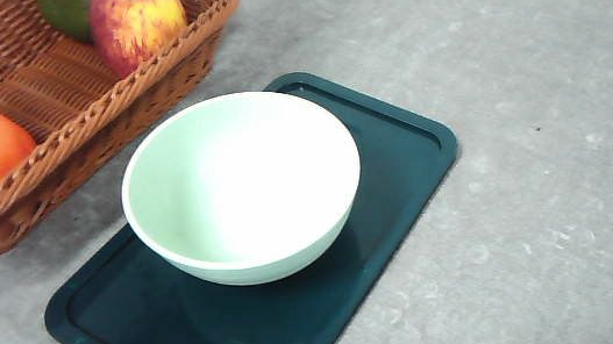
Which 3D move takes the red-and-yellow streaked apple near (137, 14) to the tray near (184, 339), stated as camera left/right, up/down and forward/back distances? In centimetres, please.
5.2 to the right; 21.6 down; 5.8 back
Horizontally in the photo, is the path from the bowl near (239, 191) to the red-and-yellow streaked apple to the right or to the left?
left
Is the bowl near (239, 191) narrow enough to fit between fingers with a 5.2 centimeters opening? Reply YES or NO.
NO.
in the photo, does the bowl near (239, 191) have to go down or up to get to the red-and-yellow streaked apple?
up
